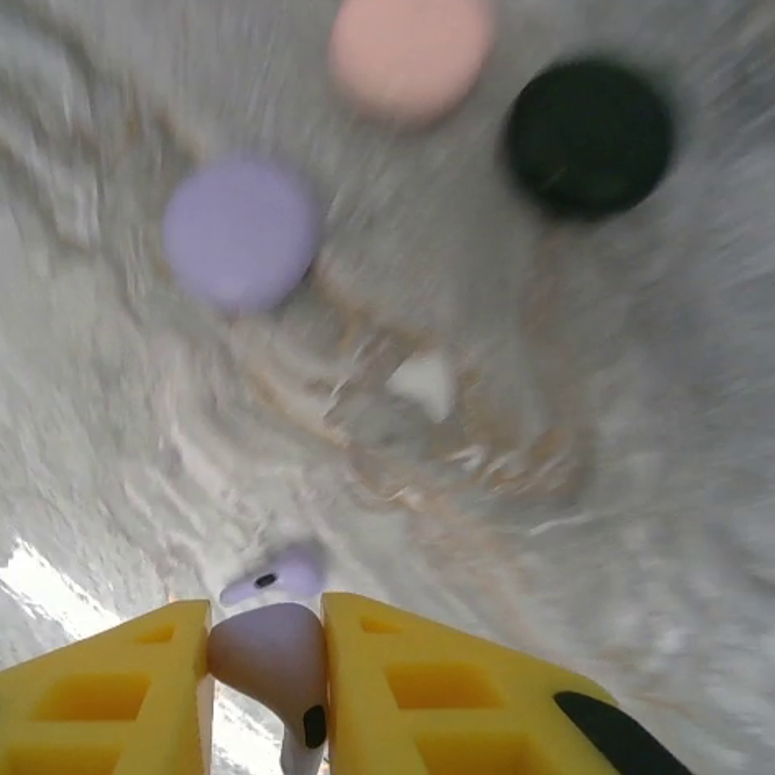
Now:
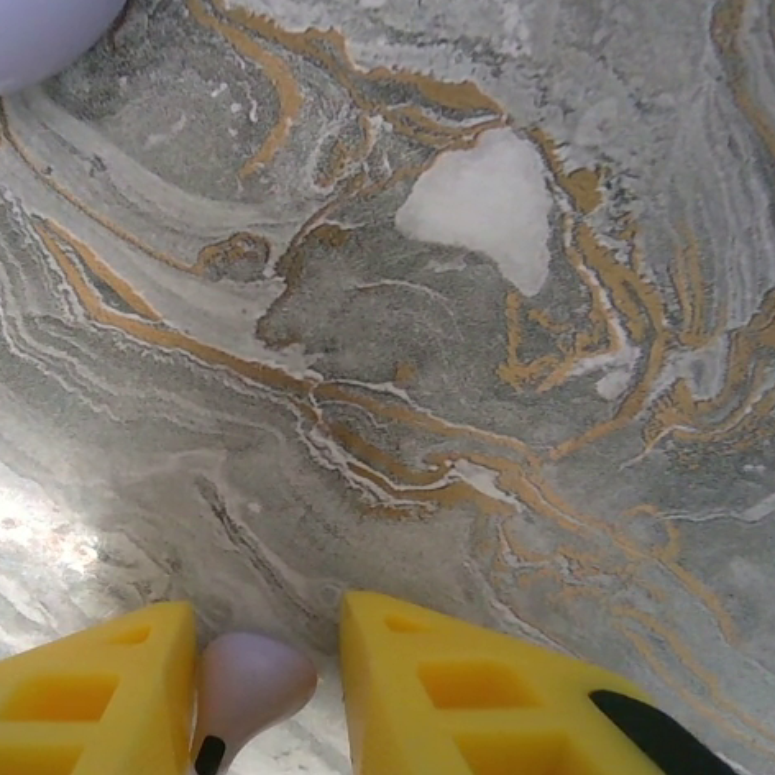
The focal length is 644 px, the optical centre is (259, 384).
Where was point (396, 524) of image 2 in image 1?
[372, 514]
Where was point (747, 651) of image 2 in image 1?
[530, 600]
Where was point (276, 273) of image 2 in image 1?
[335, 396]
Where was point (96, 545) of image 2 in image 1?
[237, 504]
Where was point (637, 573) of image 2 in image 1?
[480, 553]
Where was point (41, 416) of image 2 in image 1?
[225, 442]
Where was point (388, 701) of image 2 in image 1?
on the gripper
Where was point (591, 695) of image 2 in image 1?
on the gripper
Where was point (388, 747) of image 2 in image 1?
on the gripper
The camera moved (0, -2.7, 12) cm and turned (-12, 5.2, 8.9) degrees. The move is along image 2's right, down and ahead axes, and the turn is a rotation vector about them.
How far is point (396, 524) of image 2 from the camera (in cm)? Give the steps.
Same point in image 1: (372, 514)
Lens distortion: small
Without the rotation = (372, 514) rotated by (12, -5.2, -8.9) degrees = (319, 363)
Disparity in y = 363 - 524 = -161 px
Pixels from centre = 363 - 384 = -21 px
Depth = (focal length * move down - pixels from centre * move ahead) / disparity = (644 * (-2.7) - (-21) * 12) / (-161) = (-1738.8 - (-252)) / (-161) = -1486.8 / (-161) = 9.2 cm
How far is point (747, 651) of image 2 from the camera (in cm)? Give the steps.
Same point in image 1: (530, 600)
Lens distortion: small
Without the rotation = (530, 600) rotated by (12, -5.2, -8.9) degrees = (472, 417)
Disparity in x = 472 - 747 = -275 px
Pixels from centre = 472 - 259 = 213 px
Depth = (focal length * move right - pixels from centre * move ahead) / disparity = (644 * 0 - 213 * 12) / (-275) = (0 - 2556) / (-275) = -2556 / (-275) = 9.3 cm
